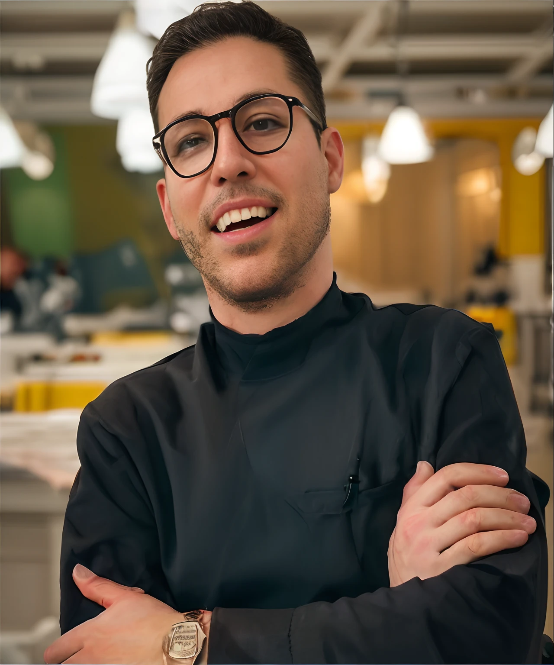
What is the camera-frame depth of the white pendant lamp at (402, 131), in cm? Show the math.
Edges: (406, 106), (406, 164)
True size across the view ≈ 29.9 cm
Size in the image = 164 - 106 = 58 px
Focal length ≈ 620 px
Distance = focal length * true size / size in the image = 620 * 29.9 / 58 = 319.6 cm
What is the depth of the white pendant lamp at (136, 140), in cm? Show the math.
Edges: (128, 110), (143, 173)
True size across the view ≈ 21.8 cm
Size in the image = sqrt((143 - 128)^2 + (173 - 110)^2) = 65 px
Distance = focal length * true size / size in the image = 620 * 21.8 / 65 = 207.9 cm
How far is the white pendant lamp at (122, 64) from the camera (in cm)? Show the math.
Edges: (126, 11), (118, 118)
True size across the view ≈ 33.0 cm
Size in the image = sqrt((126 - 118)^2 + (118 - 11)^2) = 107 px
Distance = focal length * true size / size in the image = 620 * 33.0 / 107 = 191.2 cm
